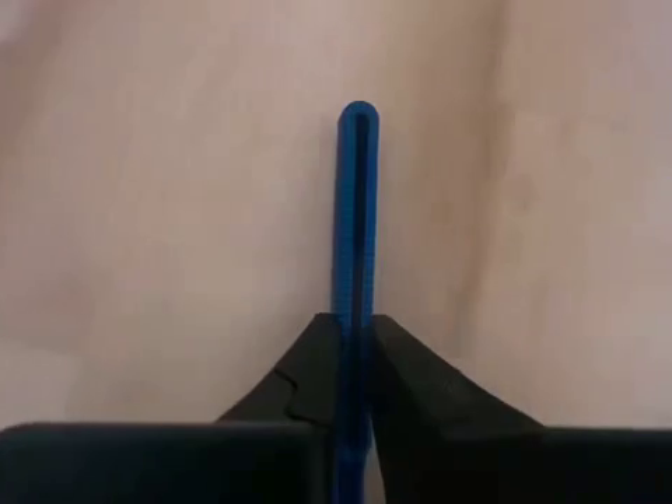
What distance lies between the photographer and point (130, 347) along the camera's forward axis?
106 mm

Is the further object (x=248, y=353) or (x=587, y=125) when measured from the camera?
(x=587, y=125)

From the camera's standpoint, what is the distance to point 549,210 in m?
0.124

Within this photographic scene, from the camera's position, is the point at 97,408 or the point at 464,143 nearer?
the point at 97,408

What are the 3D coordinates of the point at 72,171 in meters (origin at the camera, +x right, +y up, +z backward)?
(-0.068, 0.021, -0.114)

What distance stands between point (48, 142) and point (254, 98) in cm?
5.5

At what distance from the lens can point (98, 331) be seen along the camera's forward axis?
107 millimetres

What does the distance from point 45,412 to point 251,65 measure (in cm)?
10.2

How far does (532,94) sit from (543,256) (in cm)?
4.7

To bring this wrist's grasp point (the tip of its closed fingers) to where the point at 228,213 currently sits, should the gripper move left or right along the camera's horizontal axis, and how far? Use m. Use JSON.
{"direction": "left", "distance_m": 0.033}

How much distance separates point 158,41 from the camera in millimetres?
125

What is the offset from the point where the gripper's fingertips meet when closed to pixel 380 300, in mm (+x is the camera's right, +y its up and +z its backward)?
(5, 7, -5)

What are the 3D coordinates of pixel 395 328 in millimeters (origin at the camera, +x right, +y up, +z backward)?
(12, -16, -97)

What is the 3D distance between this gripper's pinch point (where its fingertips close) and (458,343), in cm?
2.5

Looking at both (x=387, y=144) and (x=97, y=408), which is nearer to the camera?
(x=97, y=408)

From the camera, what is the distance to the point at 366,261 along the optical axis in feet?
0.365

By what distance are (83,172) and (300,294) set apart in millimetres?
65

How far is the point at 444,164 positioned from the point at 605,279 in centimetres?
5.1

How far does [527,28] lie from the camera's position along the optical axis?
136mm

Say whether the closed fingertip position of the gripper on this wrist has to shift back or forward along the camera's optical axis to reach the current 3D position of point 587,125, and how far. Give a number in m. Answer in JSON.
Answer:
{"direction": "forward", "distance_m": 0.021}

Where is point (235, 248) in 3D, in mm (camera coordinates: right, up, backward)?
(-25, 1, -114)

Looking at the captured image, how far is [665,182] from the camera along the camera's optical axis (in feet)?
0.423

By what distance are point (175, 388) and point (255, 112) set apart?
0.242 feet

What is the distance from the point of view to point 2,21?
0.122 m

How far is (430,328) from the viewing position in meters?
0.114
